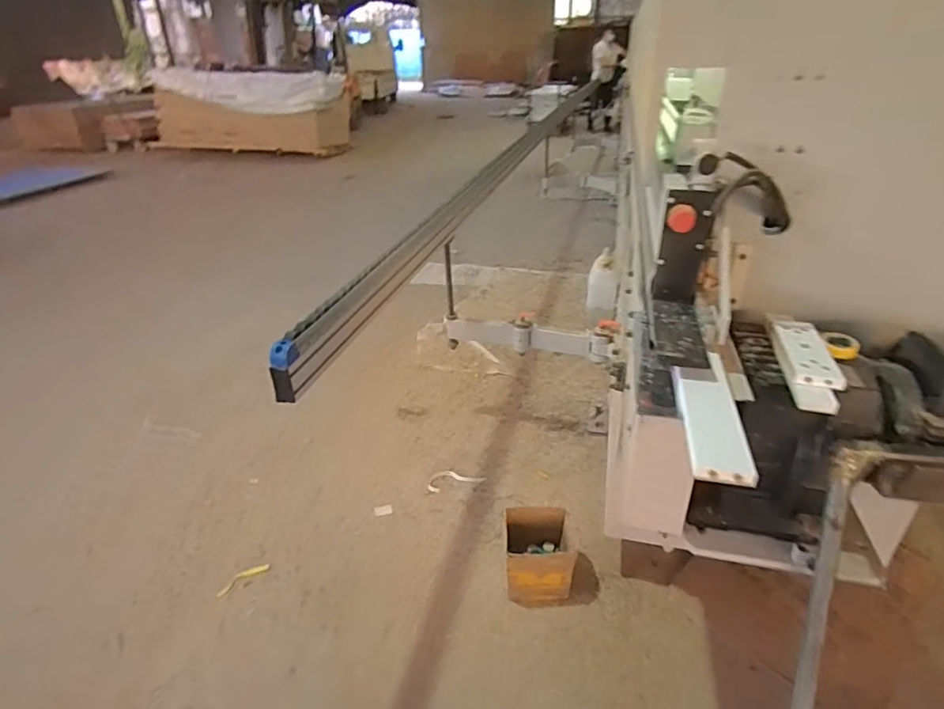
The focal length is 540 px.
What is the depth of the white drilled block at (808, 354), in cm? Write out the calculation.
Edge pixels: (772, 318), (845, 389)
Physical size ≈ 17.1 cm
Size in pixels = √((845 − 772)² + (389 − 318)²) = 102 px
Distance = focal length × physical size / size in pixels = 540 × 17.1 / 102 = 90.5 cm
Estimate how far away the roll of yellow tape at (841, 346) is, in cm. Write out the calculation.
Edge pixels: (826, 346), (861, 346)
Physical size ≈ 6.0 cm
Size in pixels = 861 − 826 = 35 px
Distance = focal length × physical size / size in pixels = 540 × 6.0 / 35 = 92.6 cm
